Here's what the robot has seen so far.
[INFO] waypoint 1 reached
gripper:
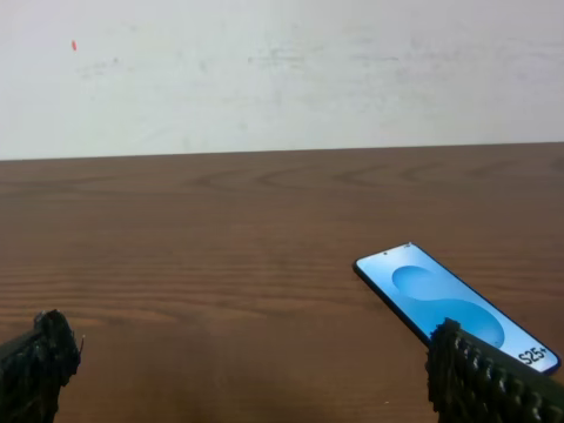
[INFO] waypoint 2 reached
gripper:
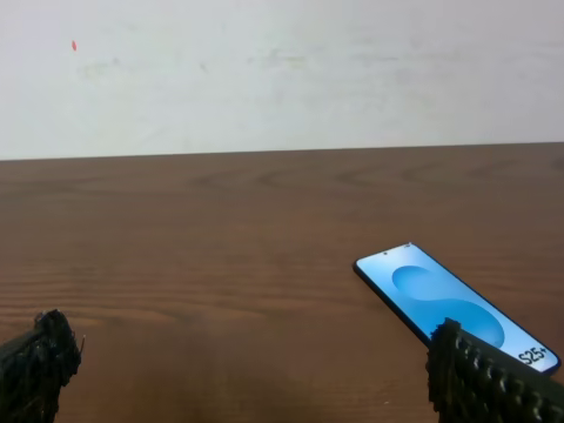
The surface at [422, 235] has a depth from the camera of 16.7 inches.
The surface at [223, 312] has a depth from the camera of 12.6 inches.
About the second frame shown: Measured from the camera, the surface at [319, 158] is 23.3 inches away.
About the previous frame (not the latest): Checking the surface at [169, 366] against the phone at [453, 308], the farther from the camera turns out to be the phone at [453, 308].
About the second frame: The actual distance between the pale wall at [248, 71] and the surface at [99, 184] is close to 10.3 inches.
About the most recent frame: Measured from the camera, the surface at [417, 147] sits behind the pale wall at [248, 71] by 3.7 inches.
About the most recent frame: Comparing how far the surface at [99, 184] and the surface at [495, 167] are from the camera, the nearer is the surface at [99, 184].
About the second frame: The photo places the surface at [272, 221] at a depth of 17.4 inches.
